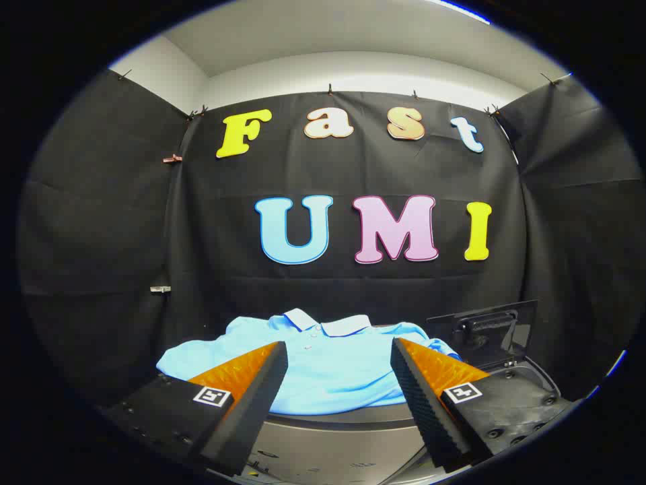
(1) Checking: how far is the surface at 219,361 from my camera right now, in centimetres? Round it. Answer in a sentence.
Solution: The camera is separated from the surface at 219,361 by 24 centimetres.
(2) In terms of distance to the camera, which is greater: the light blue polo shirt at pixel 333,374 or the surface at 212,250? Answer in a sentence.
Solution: Measured from the camera, the farther of the light blue polo shirt at pixel 333,374 and the surface at 212,250 is the surface at 212,250.
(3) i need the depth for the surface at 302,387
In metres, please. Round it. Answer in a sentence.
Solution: The camera is separated from the surface at 302,387 by 0.20 metres.
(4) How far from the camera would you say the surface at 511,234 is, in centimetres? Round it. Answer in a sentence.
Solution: The surface at 511,234 has a depth from the camera of 81 centimetres.
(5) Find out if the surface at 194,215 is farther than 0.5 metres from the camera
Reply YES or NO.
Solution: YES
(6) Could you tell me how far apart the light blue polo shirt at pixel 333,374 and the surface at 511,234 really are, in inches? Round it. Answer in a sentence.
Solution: The distance separating the light blue polo shirt at pixel 333,374 and the surface at 511,234 is roughly 44 inches.
